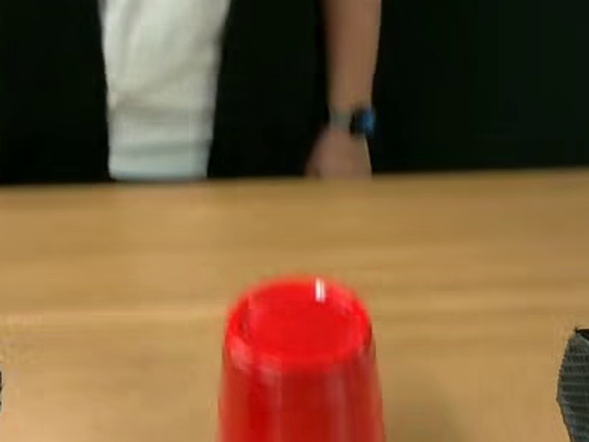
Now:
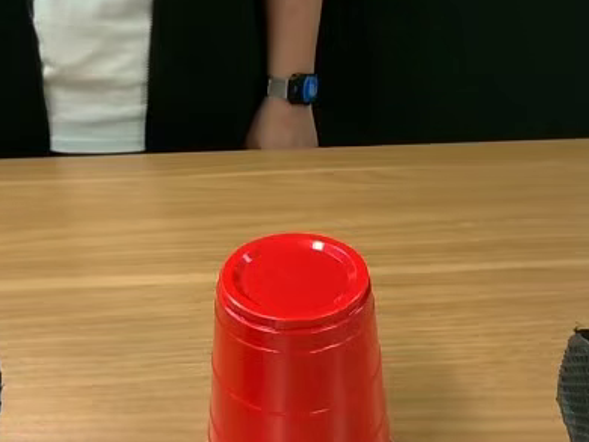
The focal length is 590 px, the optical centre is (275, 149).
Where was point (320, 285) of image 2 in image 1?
[322, 329]
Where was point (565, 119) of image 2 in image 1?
[565, 149]
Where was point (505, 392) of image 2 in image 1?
[505, 431]
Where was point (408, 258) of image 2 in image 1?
[409, 292]
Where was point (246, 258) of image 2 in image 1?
[253, 301]
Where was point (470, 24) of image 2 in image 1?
[470, 55]
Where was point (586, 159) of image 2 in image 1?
[586, 191]
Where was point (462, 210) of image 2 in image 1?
[463, 243]
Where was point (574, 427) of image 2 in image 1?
on the gripper
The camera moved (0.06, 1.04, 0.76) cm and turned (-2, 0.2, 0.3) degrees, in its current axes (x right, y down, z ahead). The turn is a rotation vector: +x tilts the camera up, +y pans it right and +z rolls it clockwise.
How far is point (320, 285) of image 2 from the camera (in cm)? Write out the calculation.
Match in image 1: (322, 329)
Lens distortion: small
With the camera's turn undone = (322, 329) rotated by (2, -0.2, -0.3) degrees = (320, 306)
Parallax in y = 306 - 285 = 21 px
Pixels from centre = 306 - 149 = 157 px
Depth = (focal length * move down - pixels from centre * move ahead) / parallax = (590 * 1.04 - 157 * 0.76) / 21 = (613.6 - 119.32) / 21 = 494.28 / 21 = 23.5 cm
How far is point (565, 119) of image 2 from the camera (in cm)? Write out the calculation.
Match in image 1: (565, 149)
Lens distortion: small
With the camera's turn undone = (565, 149) rotated by (2, -0.2, -0.3) degrees = (563, 127)
Parallax in y = 127 - 119 = 8 px, too small to triangulate
Depth by eye ≈ 85.4 cm
